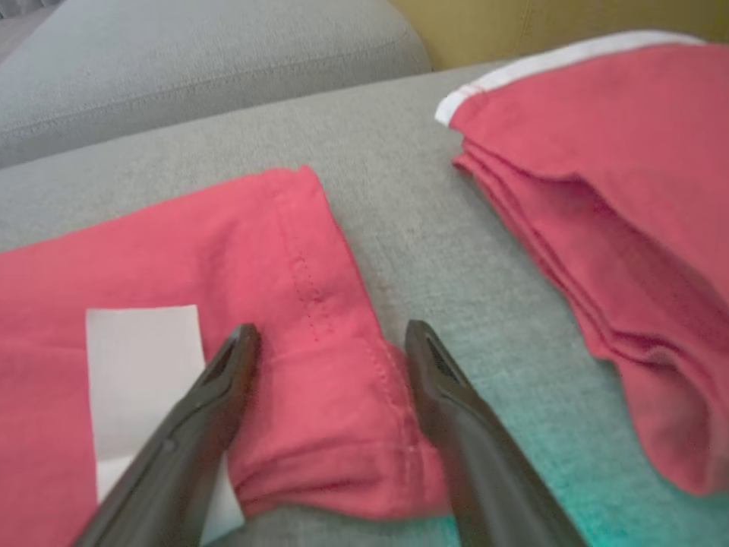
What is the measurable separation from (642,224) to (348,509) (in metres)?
0.087

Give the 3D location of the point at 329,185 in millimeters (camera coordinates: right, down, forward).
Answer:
(-14, -35, 154)

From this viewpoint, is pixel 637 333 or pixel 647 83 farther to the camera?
pixel 647 83

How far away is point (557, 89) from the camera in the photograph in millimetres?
135

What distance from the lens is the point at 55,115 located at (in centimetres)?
34.8

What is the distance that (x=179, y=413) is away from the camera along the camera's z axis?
0.070 m

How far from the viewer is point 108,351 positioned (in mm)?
86

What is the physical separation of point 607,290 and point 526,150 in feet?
0.154

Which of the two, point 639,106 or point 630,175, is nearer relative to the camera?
point 630,175

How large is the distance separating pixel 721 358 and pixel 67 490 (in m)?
0.138

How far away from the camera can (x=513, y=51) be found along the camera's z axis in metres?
0.402

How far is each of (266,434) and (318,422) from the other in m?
0.012

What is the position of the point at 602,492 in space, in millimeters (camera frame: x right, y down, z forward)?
(50, 46, 78)

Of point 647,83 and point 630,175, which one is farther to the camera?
point 647,83

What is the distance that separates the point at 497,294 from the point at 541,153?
42 mm

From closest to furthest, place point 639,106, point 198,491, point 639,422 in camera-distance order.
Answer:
point 198,491, point 639,422, point 639,106

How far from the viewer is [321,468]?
0.246 feet

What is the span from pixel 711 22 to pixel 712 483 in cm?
53.1

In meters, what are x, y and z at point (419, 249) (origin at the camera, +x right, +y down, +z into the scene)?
(0.018, -0.008, 0.126)

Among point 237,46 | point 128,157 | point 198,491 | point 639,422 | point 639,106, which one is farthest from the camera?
point 237,46

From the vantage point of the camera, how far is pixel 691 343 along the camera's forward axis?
0.261ft

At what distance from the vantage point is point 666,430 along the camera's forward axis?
81mm

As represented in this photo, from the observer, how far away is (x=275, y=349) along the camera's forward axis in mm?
97
